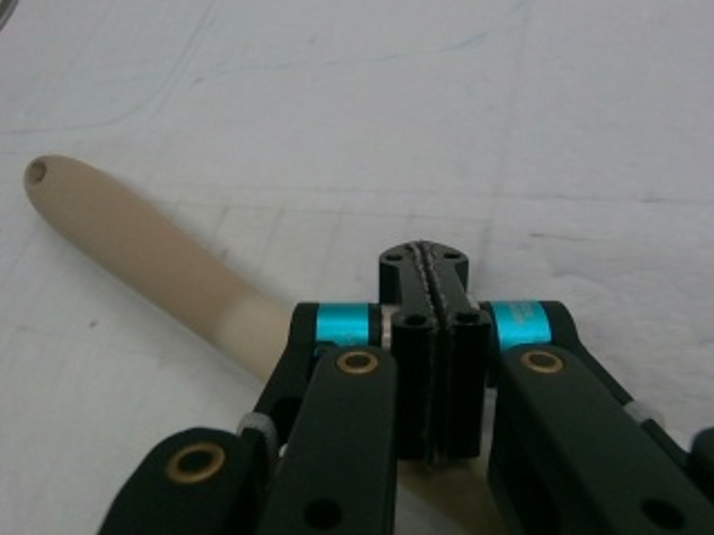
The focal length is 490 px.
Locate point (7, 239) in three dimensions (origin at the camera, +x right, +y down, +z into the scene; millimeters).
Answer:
(-126, -10, 177)

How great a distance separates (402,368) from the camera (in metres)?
0.075

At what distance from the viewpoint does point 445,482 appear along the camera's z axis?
81mm

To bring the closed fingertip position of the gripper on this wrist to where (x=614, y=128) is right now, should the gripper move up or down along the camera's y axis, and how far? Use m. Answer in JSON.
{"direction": "up", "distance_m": 0.041}

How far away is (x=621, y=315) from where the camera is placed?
0.320ft

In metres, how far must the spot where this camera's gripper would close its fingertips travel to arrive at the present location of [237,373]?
0.046

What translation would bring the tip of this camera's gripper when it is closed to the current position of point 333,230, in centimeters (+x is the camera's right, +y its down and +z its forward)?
(-1.8, -1.6, 1.9)

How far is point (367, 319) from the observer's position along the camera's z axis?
8.3cm

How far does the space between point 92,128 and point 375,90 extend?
0.119m

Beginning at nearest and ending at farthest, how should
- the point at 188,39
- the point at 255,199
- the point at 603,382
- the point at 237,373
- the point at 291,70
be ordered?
1. the point at 603,382
2. the point at 237,373
3. the point at 255,199
4. the point at 291,70
5. the point at 188,39

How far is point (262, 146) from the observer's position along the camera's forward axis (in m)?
0.156

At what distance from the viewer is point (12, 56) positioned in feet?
0.817

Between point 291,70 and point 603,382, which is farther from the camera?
point 291,70

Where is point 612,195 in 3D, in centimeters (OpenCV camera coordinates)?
(5.9, -1.7, 11.0)

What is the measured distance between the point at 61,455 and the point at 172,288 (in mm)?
51

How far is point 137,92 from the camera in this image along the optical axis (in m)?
0.195

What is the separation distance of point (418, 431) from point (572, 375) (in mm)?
25

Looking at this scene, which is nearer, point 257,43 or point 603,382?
point 603,382

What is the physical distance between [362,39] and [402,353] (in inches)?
5.05

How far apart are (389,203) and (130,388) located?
84mm

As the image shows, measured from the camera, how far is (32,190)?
154 millimetres

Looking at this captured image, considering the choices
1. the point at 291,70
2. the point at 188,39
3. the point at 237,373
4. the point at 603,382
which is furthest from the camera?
the point at 188,39

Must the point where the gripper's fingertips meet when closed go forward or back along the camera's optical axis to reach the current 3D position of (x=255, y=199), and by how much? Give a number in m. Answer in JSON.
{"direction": "forward", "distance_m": 0.034}

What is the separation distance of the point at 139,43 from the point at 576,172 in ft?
0.632

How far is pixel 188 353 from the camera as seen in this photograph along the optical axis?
128mm

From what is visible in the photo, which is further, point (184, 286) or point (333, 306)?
point (184, 286)

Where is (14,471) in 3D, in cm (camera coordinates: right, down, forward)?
(-9.0, 5.4, 12.9)
